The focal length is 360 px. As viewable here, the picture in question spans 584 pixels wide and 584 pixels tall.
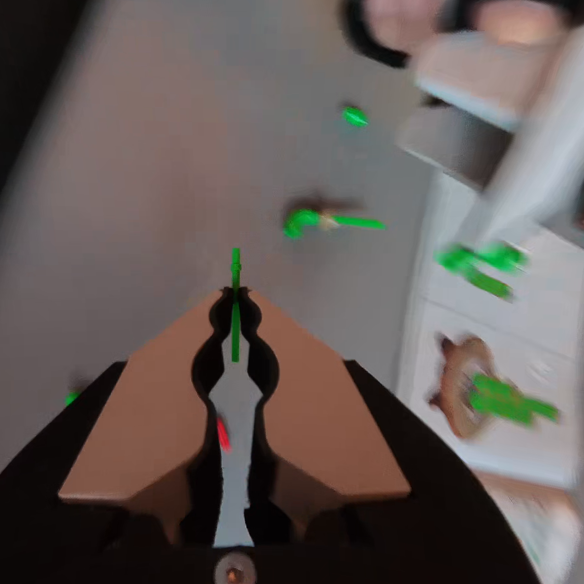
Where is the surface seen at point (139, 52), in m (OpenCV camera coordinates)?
(-0.080, -0.121, 0.188)

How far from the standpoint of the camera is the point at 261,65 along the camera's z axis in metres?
0.223

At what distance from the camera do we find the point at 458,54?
138 mm

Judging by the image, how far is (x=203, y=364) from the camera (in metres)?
0.093

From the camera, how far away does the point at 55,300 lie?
152mm

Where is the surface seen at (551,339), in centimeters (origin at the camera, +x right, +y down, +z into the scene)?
(19.6, 4.1, 31.3)

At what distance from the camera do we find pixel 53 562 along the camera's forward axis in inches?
1.84

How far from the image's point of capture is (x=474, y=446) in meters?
0.253

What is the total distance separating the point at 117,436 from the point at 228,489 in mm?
130

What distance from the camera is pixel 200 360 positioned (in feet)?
0.302

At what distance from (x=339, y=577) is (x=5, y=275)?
0.555 feet

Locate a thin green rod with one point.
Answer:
[235,312]

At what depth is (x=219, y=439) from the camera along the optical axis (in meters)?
0.174

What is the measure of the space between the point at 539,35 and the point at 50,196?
0.621 ft
